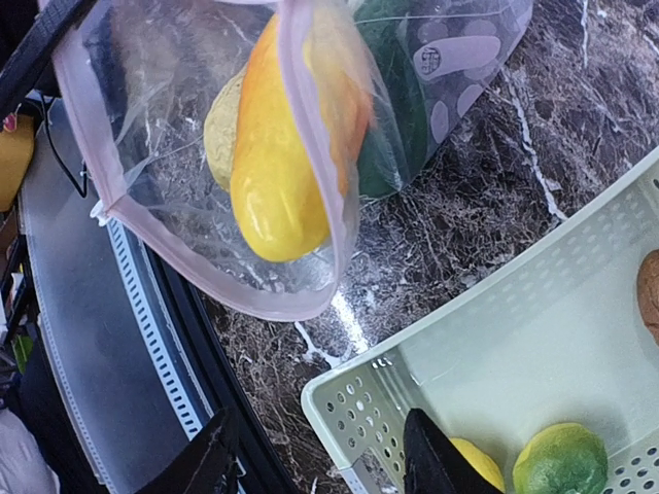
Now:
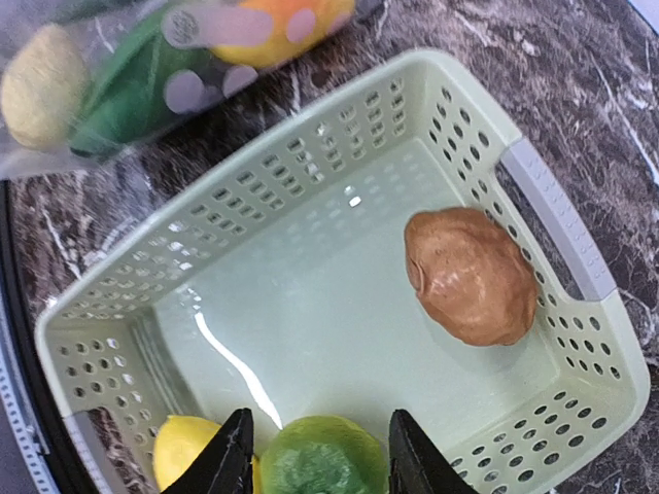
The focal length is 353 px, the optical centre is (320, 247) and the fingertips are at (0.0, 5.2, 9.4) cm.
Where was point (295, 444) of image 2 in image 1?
[558, 455]
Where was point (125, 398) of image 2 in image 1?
[379, 432]
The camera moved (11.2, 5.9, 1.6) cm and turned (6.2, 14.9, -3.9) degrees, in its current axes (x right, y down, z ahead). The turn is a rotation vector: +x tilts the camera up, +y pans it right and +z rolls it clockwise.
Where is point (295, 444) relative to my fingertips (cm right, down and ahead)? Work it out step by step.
Match in image 1: (558, 455)
Lens distortion: too large to triangulate
Depth by eye ≈ 17.0 cm
Right of the camera ≈ -1.4 cm
Down from the camera ≈ 10.6 cm
From the fingertips = (right, down, depth) - fingertips = (-1.4, 10.6, 17.0) - (0.0, 5.2, 9.4) = (-1.4, 5.4, 7.6) cm
Would closing now pinch that exact spot? no
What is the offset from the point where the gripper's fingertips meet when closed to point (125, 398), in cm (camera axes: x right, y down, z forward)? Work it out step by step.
Match in image 1: (379, 432)
Lens distortion: too large to triangulate
Depth by eye ≈ 20.9 cm
Right of the camera ≈ -13.9 cm
Down from the camera ≈ 10.7 cm
From the fingertips = (right, down, depth) - fingertips = (-13.9, 10.7, 20.9) - (0.0, 5.2, 9.4) = (-13.9, 5.5, 11.5) cm
Would closing now pinch that exact spot? no
